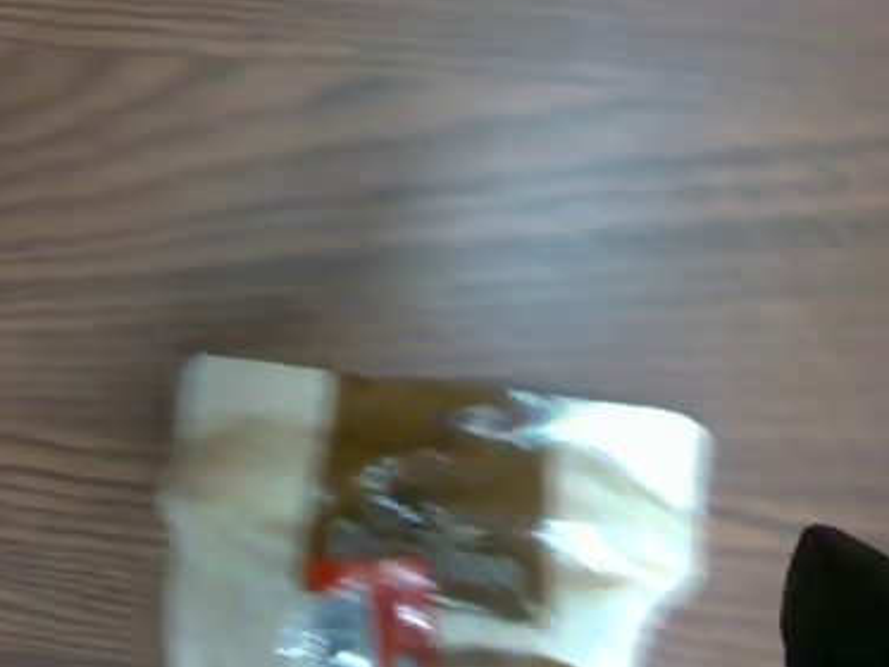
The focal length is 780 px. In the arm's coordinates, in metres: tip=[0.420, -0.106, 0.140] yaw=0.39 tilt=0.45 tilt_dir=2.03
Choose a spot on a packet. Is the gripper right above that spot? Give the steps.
Packet: at (437, 556)
Going straight down, the gripper lands at: (373, 407)
Offset right in the picture ≈ 0.019 m
Offset up in the picture ≈ -0.038 m
Picture right, in the arm's axes = (cos(yaw), sin(yaw)) = (cos(0.39), sin(0.39)) = (0.925, 0.380)
Picture up, in the arm's axes = (-sin(yaw), cos(yaw)) = (-0.380, 0.925)
Move = offset right * picture right + offset up * picture up = 0.019 * (0.925, 0.380) + (-0.038) * (-0.380, 0.925) = (0.032, -0.028) m
Target = tip + move = (0.420, -0.106) + (0.032, -0.028) = (0.452, -0.134) m
Distance to move = sqrt(0.032^2 + (-0.028)^2) = 0.043 m
Lined up (within 0.02 m)? 0.043 >= 0.02, so no
